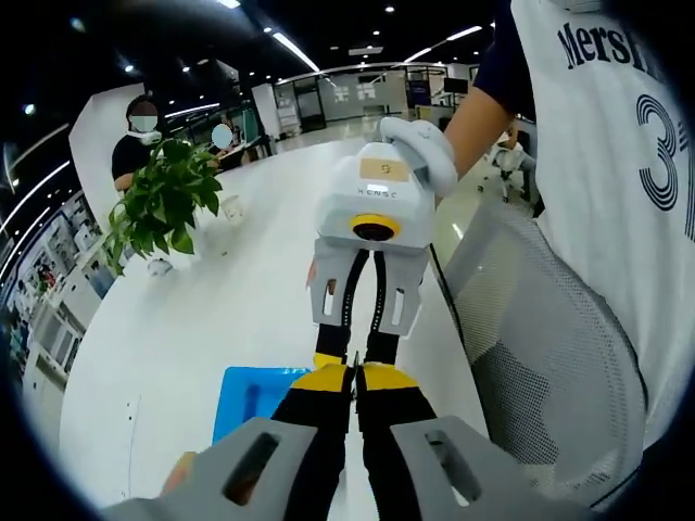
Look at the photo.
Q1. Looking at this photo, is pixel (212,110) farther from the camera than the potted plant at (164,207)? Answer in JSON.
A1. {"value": true}

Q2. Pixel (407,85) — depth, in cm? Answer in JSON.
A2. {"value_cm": 424.5}

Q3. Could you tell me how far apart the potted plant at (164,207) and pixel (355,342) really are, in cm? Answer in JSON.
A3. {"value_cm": 46.4}

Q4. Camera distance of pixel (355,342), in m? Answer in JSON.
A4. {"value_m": 0.311}

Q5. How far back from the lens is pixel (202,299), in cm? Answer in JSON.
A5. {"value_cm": 42.6}

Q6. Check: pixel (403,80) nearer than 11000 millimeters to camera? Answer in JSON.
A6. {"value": true}

